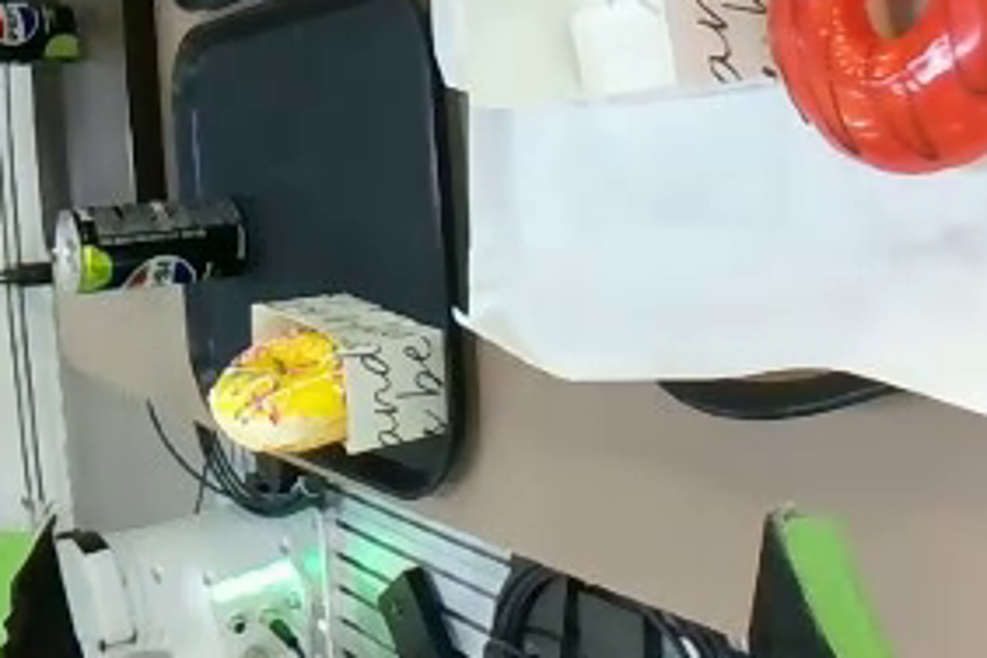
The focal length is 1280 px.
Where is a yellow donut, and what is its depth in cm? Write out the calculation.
Location: (278, 400)
Endpoints: (266, 345), (290, 451)
Apparent size = sqrt((290 - 266)^2 + (451 - 345)^2) = 109 px
Actual size: about 5.2 cm
Depth = focal length * actual size / apparent size = 1280 * 5.2 / 109 = 61.1 cm
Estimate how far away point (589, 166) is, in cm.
44.0
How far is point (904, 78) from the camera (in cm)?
29.4
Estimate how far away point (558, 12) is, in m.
0.428
